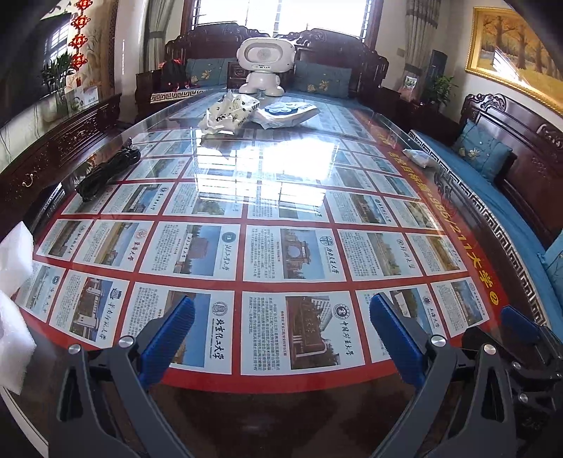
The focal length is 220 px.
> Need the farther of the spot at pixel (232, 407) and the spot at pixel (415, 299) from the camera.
the spot at pixel (415, 299)
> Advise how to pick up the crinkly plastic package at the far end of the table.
Pinch it gently without squeezing hard.
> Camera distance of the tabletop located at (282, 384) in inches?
~5.0 in
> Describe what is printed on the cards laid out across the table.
Each card has a picture beside blocks of Chinese text.
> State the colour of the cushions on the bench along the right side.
Blue.
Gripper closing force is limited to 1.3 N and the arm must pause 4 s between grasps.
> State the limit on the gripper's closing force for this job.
The gripper's closing force is limited to 1.3 N.
